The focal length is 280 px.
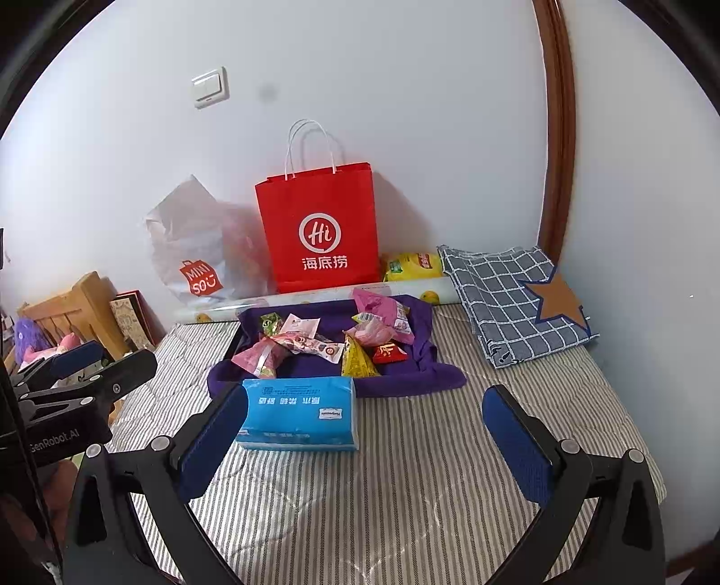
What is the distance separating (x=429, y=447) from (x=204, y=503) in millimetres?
298

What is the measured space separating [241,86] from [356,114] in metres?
0.266

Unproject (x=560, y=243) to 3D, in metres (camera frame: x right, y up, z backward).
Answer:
(0.509, 0.165, -0.581)

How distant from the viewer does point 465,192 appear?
579 mm

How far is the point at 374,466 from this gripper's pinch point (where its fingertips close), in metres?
0.222

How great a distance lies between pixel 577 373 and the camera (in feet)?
1.175

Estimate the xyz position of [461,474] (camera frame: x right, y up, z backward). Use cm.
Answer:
(11.1, -19.5, -26.7)

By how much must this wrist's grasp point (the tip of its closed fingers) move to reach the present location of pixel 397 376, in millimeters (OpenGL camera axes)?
(41, -58, -233)

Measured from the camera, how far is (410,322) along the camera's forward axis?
1.578 feet

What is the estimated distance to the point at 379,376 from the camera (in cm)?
36.6

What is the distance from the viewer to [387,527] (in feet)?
0.734

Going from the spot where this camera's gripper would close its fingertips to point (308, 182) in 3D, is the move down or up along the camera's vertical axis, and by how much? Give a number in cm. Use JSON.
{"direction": "up", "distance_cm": 26.3}

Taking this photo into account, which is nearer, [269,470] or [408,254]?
[269,470]

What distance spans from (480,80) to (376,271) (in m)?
0.500

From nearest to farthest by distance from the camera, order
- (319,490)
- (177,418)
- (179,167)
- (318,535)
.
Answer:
(318,535)
(319,490)
(177,418)
(179,167)

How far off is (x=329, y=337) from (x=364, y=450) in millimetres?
228

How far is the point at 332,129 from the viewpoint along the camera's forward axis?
49.0cm

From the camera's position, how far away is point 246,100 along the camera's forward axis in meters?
0.430

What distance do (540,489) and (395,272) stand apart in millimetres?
551

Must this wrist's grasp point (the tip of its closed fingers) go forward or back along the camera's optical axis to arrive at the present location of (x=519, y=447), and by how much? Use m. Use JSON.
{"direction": "back", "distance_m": 0.056}

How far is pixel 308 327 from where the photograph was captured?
45.1 centimetres

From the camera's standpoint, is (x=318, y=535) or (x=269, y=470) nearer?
(x=318, y=535)

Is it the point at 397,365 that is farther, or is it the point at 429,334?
the point at 429,334

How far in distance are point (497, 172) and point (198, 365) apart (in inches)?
30.22

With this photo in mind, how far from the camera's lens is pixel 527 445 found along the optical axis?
0.225ft

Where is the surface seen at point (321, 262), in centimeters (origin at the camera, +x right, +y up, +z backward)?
(-9.2, 9.0, -56.1)

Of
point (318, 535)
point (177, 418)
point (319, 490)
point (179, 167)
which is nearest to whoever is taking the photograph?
point (318, 535)
